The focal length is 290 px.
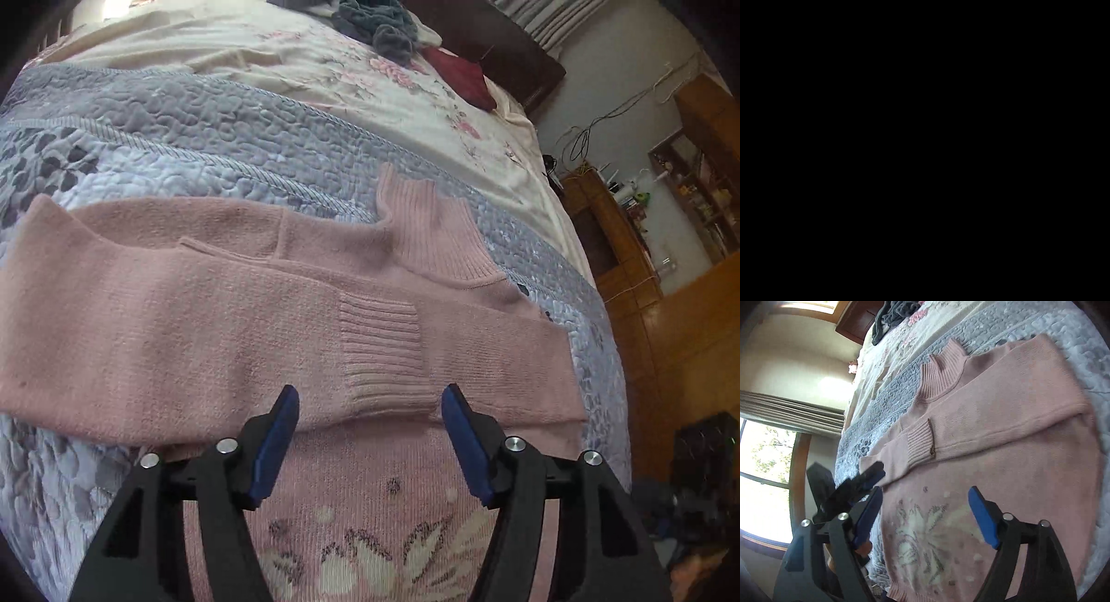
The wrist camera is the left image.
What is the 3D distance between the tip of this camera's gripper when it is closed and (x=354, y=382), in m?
0.053

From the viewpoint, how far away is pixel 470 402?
0.769 feet

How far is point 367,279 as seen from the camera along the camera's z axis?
0.786 feet

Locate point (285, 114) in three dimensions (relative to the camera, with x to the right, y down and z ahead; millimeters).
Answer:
(-106, -250, 278)

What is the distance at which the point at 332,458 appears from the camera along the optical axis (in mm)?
162

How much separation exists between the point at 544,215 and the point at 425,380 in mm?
646

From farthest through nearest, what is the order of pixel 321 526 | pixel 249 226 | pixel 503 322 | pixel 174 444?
1. pixel 503 322
2. pixel 249 226
3. pixel 321 526
4. pixel 174 444

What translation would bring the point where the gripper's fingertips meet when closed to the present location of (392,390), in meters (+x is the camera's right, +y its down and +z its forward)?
(0.016, 0.018, 0.066)

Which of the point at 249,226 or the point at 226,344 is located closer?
the point at 226,344

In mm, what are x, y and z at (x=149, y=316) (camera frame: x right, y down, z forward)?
(-131, 0, 131)

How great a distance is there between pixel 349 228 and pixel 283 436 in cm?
20.0

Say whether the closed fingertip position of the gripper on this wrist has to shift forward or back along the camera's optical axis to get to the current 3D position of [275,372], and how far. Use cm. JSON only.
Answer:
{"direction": "forward", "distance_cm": 2.6}

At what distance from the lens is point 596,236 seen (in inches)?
57.13

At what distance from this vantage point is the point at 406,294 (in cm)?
25.9

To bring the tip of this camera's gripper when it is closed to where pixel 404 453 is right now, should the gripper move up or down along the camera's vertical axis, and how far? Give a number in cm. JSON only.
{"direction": "down", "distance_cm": 6.4}

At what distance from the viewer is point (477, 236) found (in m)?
0.359

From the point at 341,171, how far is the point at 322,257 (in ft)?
0.460

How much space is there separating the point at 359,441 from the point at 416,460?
0.160 ft

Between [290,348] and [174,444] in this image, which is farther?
[290,348]

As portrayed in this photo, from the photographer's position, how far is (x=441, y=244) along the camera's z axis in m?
0.326

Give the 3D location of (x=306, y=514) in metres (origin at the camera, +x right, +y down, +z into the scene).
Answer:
(-0.038, 0.118, 0.136)

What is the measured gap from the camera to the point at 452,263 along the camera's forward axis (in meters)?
0.317

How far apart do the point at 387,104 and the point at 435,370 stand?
50.7cm

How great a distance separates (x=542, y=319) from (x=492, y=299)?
0.317 ft

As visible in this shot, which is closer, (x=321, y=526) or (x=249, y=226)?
(x=321, y=526)

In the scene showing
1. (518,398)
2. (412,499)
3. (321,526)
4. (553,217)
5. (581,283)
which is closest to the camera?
(321,526)

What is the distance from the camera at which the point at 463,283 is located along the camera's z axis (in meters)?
0.305
